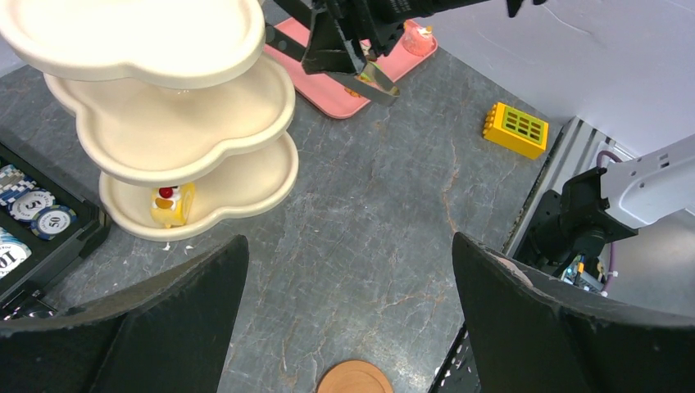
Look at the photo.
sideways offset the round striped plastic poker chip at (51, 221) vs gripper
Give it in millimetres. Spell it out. Three hundred twenty millimetres to the left
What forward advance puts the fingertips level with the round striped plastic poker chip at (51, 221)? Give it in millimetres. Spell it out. One hundred forty millimetres
